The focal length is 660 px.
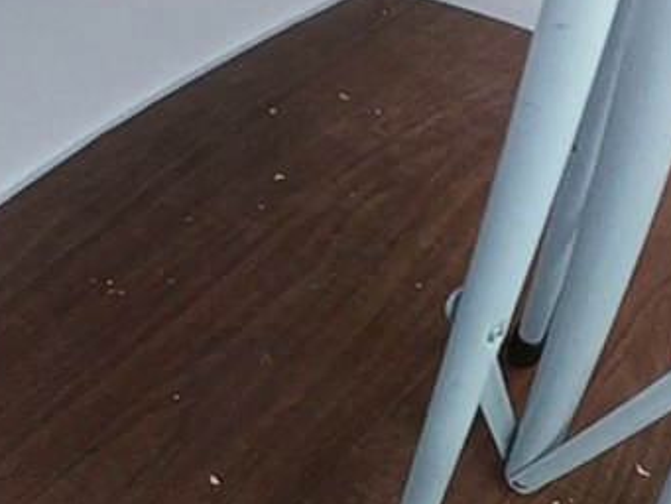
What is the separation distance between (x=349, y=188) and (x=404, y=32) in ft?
0.800

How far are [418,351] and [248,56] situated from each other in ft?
1.180

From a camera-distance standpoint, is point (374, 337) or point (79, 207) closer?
point (374, 337)

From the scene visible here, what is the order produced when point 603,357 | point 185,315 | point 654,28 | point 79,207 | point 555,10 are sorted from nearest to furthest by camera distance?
point 555,10
point 654,28
point 603,357
point 185,315
point 79,207

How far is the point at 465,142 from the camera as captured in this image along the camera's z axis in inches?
18.87

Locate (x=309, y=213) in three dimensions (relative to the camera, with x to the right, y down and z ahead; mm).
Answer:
(-17, -25, 429)

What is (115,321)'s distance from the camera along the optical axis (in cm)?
37.0

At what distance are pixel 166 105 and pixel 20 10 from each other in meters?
0.148

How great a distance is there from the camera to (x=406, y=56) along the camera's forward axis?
0.580 meters

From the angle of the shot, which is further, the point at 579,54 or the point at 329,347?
the point at 329,347

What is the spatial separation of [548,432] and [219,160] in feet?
1.048

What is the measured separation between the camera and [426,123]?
19.63 inches

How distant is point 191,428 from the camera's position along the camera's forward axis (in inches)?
12.51

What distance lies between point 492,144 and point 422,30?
19.8 centimetres

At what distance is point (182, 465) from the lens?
30.3cm

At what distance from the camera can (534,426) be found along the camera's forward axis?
24.0 centimetres

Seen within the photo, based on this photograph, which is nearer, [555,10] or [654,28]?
[555,10]

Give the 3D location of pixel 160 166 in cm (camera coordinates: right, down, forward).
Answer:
(-12.9, -6.4, 47.5)

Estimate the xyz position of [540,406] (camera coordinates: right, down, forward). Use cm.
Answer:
(7.6, 5.7, 23.2)

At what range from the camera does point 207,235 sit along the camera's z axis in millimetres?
418

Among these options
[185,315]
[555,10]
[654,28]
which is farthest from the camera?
[185,315]

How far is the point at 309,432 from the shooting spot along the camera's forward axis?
31.4cm

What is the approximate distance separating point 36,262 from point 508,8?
0.550 meters
